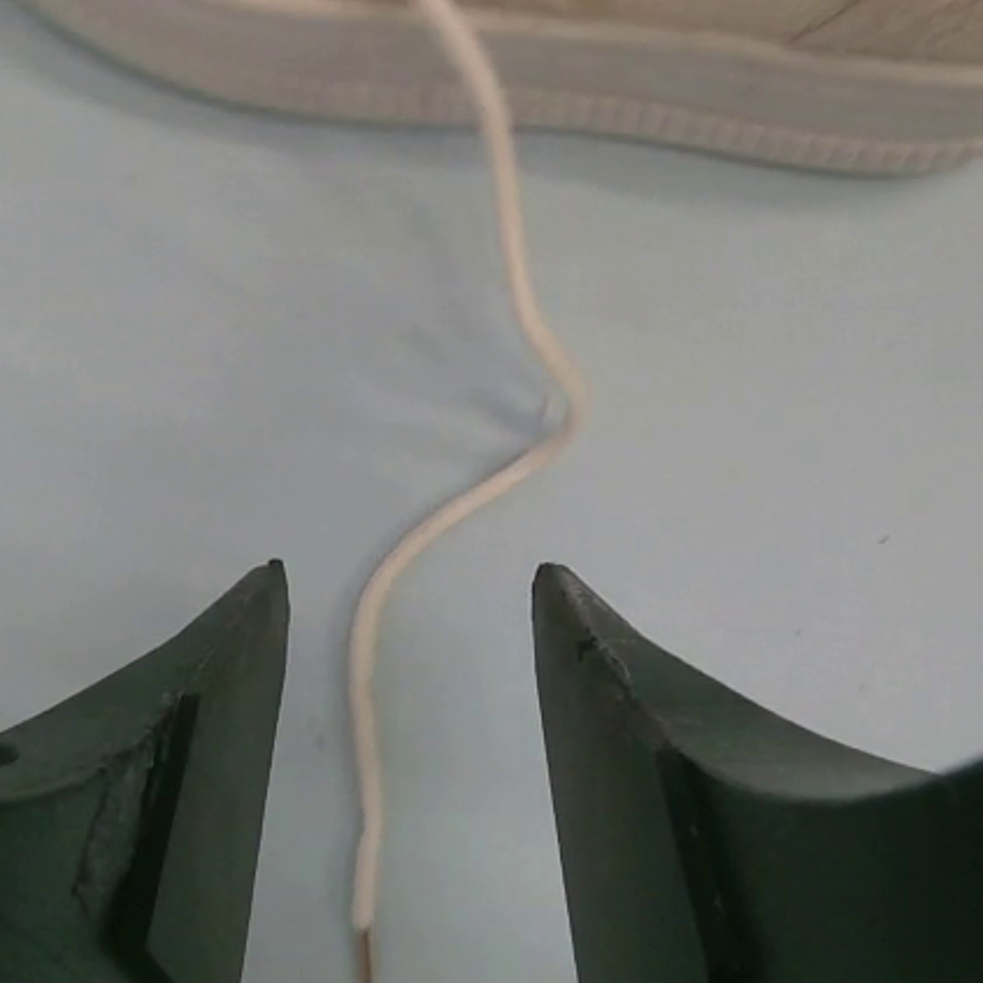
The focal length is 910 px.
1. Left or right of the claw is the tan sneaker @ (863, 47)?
right
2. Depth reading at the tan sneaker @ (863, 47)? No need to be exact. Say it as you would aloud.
six inches
